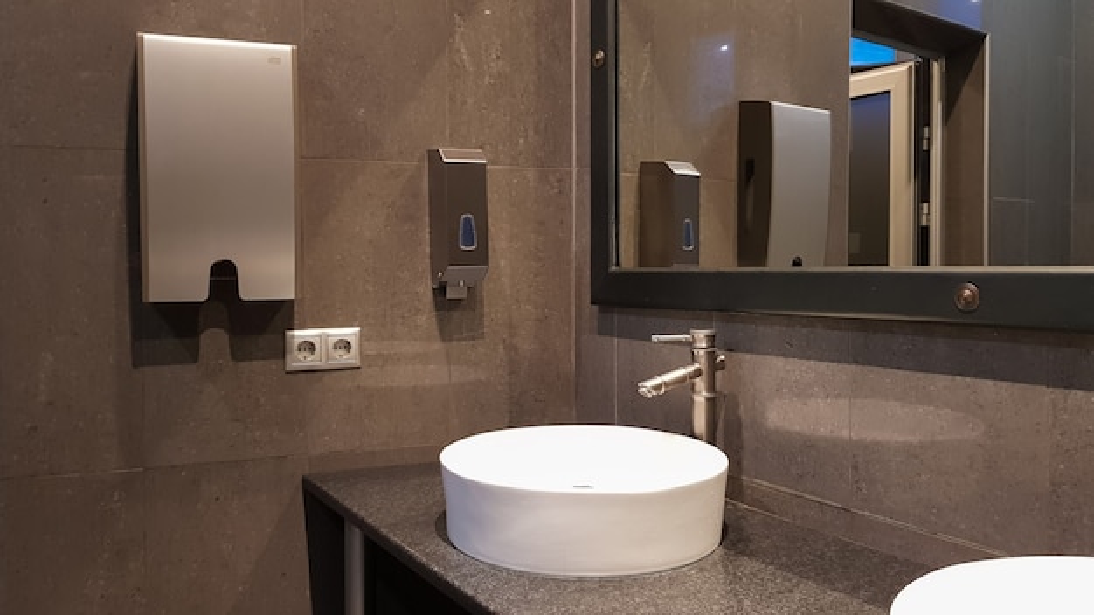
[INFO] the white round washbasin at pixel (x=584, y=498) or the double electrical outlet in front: the white round washbasin
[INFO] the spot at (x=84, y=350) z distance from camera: 2.31 m
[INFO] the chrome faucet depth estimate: 2.24 m
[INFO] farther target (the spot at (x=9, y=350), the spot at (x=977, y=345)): the spot at (x=9, y=350)
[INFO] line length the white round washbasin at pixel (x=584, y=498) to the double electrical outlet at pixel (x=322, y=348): 0.78 m
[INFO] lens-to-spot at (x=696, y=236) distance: 2.44 m
